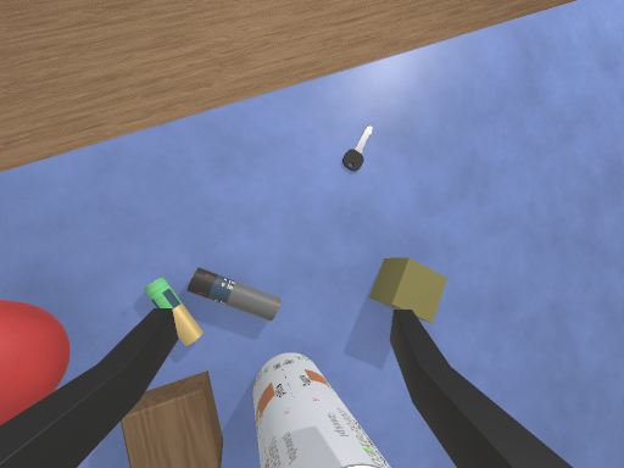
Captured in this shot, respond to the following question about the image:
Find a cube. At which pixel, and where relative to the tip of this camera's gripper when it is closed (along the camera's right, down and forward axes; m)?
(408, 287), offset (0.084, 0.008, 0.113)

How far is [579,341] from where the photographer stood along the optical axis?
0.302 m

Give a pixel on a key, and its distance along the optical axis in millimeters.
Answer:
[356,154], 251 millimeters

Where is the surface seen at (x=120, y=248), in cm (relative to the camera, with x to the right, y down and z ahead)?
(-13.7, 1.0, 19.9)

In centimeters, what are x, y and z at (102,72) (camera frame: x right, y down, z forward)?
(-73.5, -56.8, 97.7)

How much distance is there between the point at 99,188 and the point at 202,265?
0.090 meters

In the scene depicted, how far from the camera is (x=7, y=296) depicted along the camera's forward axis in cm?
18.0

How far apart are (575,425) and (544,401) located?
1.98 inches

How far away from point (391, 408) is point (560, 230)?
269 mm

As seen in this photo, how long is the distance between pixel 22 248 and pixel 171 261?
3.58 inches

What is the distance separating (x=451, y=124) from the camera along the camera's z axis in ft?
0.935

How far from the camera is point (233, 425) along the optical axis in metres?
0.207

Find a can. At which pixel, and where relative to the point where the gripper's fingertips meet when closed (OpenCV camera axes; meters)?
(306, 419), offset (0.008, 0.053, 0.028)

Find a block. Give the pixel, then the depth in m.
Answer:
(174, 427), 0.169 m

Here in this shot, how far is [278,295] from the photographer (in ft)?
0.736

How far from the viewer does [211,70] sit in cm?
107.6

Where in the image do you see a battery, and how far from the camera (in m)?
(234, 294), 0.198 m

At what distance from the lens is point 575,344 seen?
0.986ft

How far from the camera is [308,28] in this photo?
1200mm

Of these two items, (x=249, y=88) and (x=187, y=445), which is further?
(x=249, y=88)

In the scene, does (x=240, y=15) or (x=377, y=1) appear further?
(x=377, y=1)

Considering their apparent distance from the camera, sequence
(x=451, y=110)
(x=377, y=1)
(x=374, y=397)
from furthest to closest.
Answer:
(x=377, y=1)
(x=451, y=110)
(x=374, y=397)
